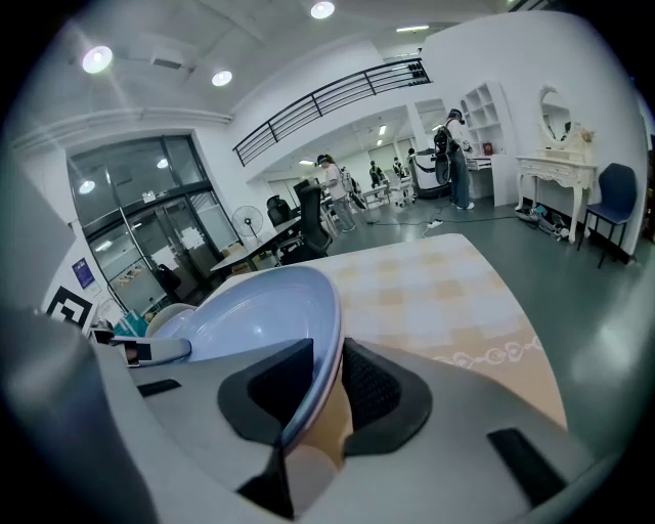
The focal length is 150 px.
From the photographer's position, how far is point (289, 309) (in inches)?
5.87

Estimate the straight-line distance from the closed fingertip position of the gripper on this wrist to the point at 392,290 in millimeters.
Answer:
128

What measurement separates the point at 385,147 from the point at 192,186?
21.243 ft

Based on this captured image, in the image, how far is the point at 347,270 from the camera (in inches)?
10.80

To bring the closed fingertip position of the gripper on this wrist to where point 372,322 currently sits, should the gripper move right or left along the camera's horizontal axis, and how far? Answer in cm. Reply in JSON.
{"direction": "right", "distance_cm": 5.5}

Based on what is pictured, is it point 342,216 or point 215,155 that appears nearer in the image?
point 342,216

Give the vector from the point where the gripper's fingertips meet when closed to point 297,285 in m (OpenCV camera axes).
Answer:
(-0.026, -0.032, 0.046)

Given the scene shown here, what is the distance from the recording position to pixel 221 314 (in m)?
0.16

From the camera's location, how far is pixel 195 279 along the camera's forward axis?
292.2 cm

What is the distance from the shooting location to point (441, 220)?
1910 mm

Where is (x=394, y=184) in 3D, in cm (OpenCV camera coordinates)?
(145.0, -178.0, 311.2)

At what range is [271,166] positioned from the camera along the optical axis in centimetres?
414.1

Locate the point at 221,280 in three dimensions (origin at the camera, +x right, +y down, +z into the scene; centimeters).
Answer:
(-281.6, 44.3, 354.2)

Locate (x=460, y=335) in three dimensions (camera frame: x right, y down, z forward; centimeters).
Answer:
(12.1, 6.6, 11.1)

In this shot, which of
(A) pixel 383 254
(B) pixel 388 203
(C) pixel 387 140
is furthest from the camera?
(C) pixel 387 140

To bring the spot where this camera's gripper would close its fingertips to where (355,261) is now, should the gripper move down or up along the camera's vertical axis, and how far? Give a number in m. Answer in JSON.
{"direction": "up", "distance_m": 0.058}

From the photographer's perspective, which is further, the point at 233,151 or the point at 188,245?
the point at 233,151

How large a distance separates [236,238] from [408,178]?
4.93 meters

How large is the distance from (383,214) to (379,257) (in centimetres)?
325.7

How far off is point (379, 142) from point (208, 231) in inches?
255.34

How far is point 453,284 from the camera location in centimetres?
16.0

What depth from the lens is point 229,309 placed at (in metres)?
0.16

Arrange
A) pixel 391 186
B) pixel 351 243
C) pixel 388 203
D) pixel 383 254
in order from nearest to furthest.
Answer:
1. pixel 383 254
2. pixel 351 243
3. pixel 391 186
4. pixel 388 203

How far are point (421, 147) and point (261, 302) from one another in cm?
472.3

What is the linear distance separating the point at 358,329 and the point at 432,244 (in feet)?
0.65

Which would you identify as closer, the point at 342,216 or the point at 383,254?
the point at 383,254

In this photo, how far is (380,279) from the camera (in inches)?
8.70
